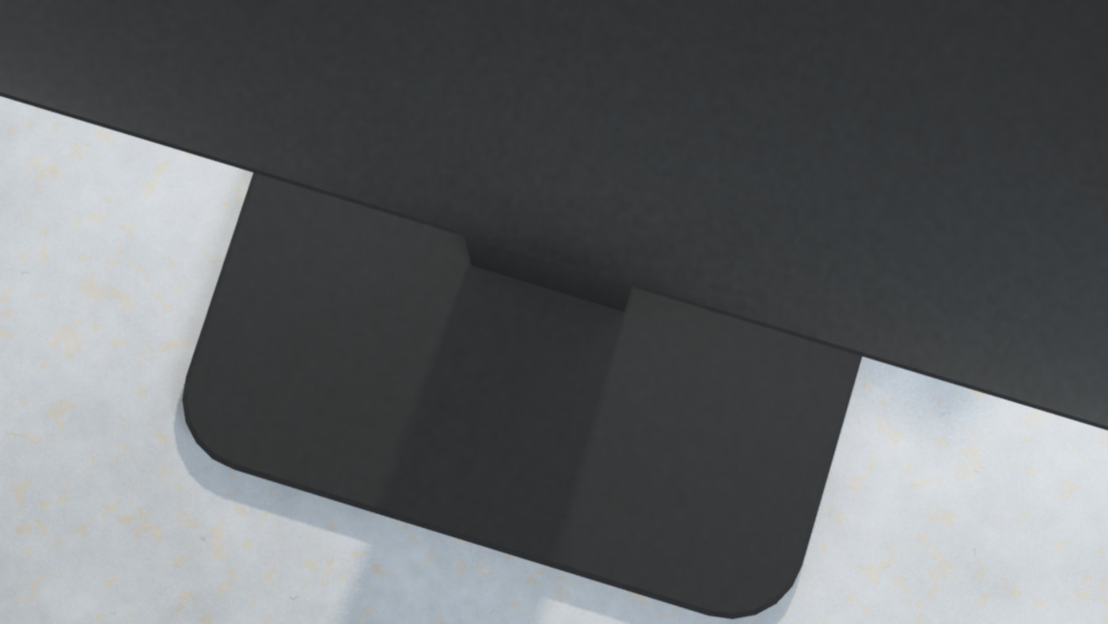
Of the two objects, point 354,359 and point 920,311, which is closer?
point 920,311

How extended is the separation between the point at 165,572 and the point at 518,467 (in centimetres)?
12.6

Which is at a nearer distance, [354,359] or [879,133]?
[879,133]

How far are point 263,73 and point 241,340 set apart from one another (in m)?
0.27

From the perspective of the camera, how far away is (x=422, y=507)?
2.253 feet

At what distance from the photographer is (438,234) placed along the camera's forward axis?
69.9 centimetres

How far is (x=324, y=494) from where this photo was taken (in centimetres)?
68.8

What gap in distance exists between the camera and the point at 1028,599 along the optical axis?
69.3 cm

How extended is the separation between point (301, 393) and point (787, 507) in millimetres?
170

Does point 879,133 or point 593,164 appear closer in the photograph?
point 879,133

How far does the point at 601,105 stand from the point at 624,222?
10.9 cm

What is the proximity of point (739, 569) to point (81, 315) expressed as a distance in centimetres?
24.4

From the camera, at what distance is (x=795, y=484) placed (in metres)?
0.69

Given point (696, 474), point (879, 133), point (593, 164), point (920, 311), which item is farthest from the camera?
point (696, 474)

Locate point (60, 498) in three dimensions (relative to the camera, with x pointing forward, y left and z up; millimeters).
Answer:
(697, 170, -64)

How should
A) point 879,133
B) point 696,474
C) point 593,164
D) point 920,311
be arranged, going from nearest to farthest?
point 879,133, point 593,164, point 920,311, point 696,474

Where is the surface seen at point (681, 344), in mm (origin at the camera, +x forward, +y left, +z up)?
(694, -44, -11)

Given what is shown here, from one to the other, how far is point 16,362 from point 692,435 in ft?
0.77

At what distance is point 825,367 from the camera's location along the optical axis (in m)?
0.69

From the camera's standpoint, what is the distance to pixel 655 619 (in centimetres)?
69.2

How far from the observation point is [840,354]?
694 mm

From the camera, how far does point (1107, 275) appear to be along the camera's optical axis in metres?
0.38

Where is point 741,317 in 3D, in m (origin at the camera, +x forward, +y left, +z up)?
(0.566, -0.053, -0.002)
